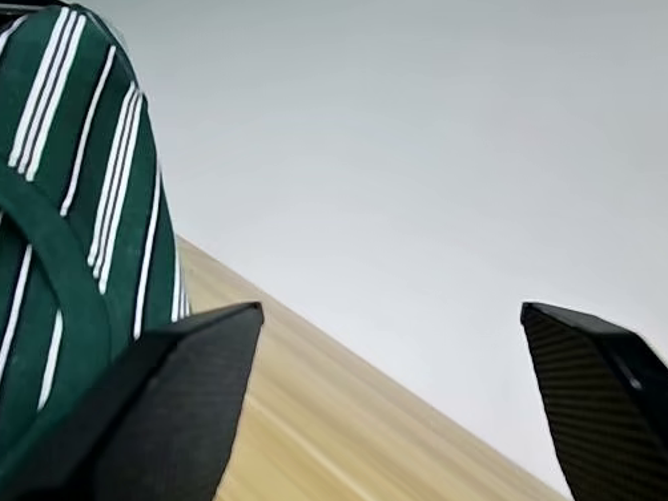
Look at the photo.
Q1. I'd like the distance from the camera to pixel (276, 327).
Options: 133.1 centimeters | 269.2 centimeters | 65.8 centimeters | 32.5 centimeters
A1. 65.8 centimeters

Q2. How far is pixel (378, 265) from pixel (451, 294)?
Options: 6.8 centimeters | 3.7 centimeters | 23.5 centimeters | 12.7 centimeters
A2. 12.7 centimeters

Q3. I'd like the distance from the camera to pixel (475, 190).
Options: 32.0 centimeters | 61.6 centimeters
A3. 61.6 centimeters

Q4. Is pixel (441, 77) less than 50 centimeters from the camera?
Options: Yes | No
A4. No

Q5. Calculate the distance from pixel (441, 77) to pixel (363, 227).
Options: 54.3 centimeters | 26.2 centimeters | 12.6 centimeters
A5. 26.2 centimeters

Q6. Straight-line distance, pixel (463, 428) to pixel (475, 190)?
Options: 36.8 centimeters | 24.7 centimeters
A6. 36.8 centimeters

